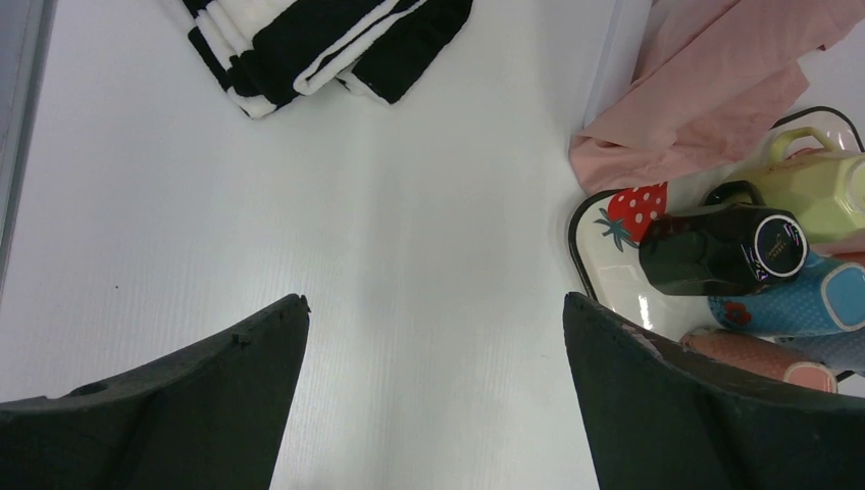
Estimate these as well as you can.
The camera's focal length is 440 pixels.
Operator: Need to move the gripper away from the tray at (668, 315) — which way sideways should it go?
Robot: Left
Operator: camera fixed. does the blue mug at (809, 306) move left or right to get centred horizontally?
Robot: Left
Operator: From the camera's perspective, does the hand sit right or left of the black mug at (722, 249)?
Robot: Left
Operator: With the gripper camera fixed, should the black-and-white striped cloth at (277, 46) be shifted right or left to centre it horizontally?
Robot: Right
Operator: Measured from the black-and-white striped cloth at (277, 46), is the tray at (668, 315) up or down in the camera frame?
Robot: Down
